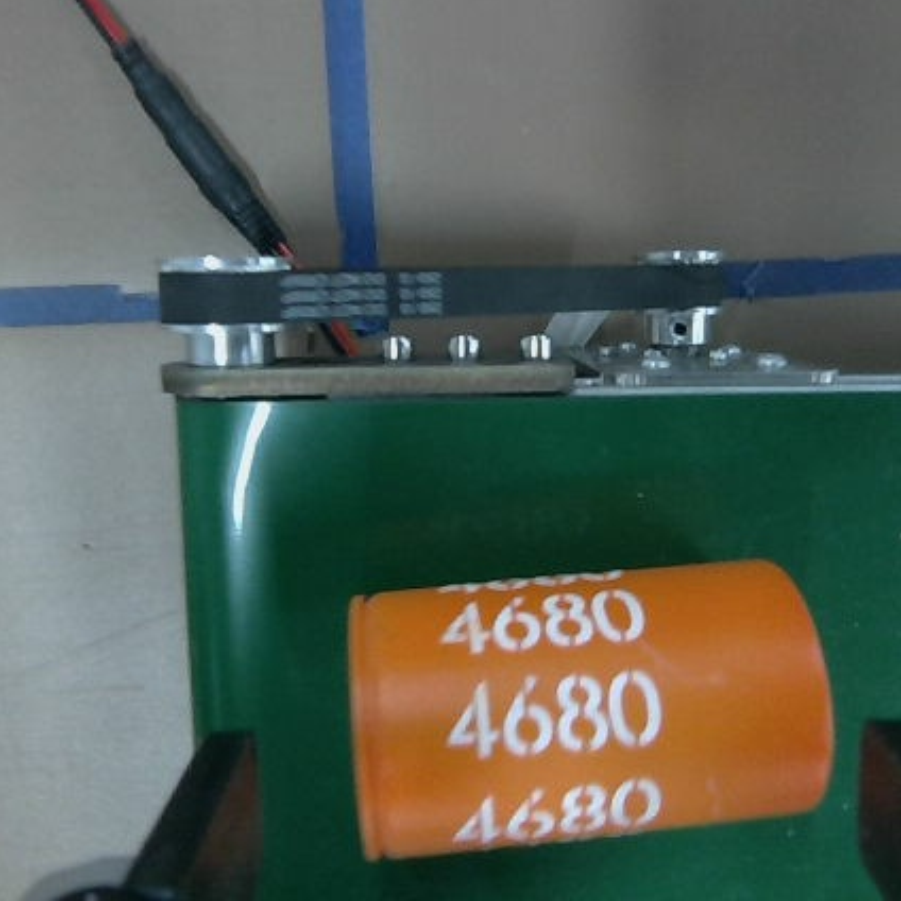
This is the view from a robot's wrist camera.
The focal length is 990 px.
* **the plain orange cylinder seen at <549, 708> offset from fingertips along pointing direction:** 0.01 metres
